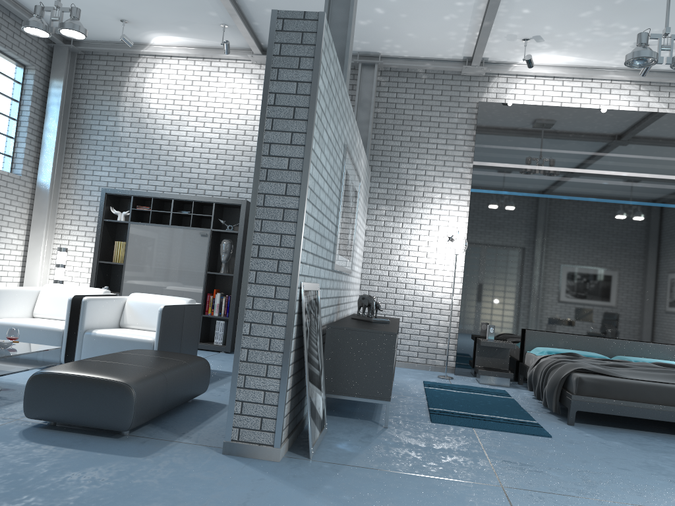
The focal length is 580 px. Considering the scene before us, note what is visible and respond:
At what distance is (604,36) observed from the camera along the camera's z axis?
21.2 ft

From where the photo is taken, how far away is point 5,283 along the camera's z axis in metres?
7.67

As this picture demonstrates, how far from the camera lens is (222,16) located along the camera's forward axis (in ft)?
22.7

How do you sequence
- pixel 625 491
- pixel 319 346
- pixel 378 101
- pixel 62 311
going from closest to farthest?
pixel 625 491 → pixel 319 346 → pixel 62 311 → pixel 378 101

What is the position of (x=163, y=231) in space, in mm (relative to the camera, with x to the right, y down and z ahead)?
(-2203, -272, 7413)

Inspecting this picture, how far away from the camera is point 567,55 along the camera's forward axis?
7.04 m

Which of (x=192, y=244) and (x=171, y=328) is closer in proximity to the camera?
(x=171, y=328)

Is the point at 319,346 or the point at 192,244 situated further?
the point at 192,244

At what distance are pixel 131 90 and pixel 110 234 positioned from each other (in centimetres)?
210

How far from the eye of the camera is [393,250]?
25.1 ft

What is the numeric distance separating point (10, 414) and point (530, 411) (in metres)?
4.21

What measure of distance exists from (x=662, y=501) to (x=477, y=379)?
12.8ft

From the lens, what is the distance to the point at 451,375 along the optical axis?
7234mm

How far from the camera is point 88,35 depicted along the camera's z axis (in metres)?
7.91

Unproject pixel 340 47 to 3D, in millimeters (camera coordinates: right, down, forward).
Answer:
(24, -1686, 4799)

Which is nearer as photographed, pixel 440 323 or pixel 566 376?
pixel 566 376

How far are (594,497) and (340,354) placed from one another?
1.84 meters

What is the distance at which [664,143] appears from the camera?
7.20 m

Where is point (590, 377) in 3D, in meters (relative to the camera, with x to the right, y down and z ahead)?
(2.15, 1.06, 4.97)

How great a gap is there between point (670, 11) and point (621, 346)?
3.71m

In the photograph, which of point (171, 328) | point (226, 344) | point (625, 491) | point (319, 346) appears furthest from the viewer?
point (226, 344)

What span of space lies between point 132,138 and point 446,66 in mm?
4384

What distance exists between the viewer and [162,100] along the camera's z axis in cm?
816
